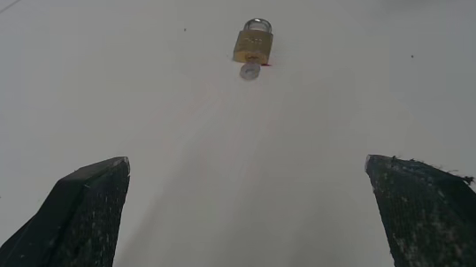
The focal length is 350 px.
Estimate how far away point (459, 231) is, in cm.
6.5
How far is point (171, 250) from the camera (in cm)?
15.1
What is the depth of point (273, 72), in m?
0.221
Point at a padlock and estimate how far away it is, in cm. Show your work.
Position in the image: (253, 45)
Endpoints: (238, 38), (271, 44)
Size in pixels = √((271 − 238)² + (44 − 38)²) = 34 px
Real size ≈ 2.3 cm
Depth = focal length × real size ÷ size in pixels = 350 × 2.3 ÷ 34 = 23.7 cm
